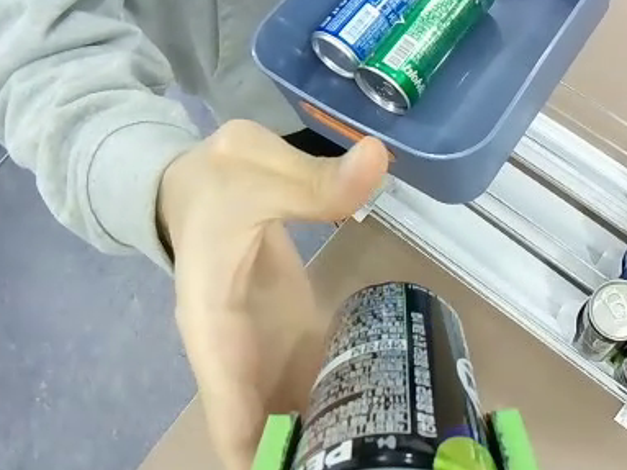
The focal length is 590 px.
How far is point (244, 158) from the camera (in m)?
0.230
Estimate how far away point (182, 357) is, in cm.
160.2
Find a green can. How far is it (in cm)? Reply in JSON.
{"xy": [414, 49], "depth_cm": 43.2}
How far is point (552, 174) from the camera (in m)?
0.636
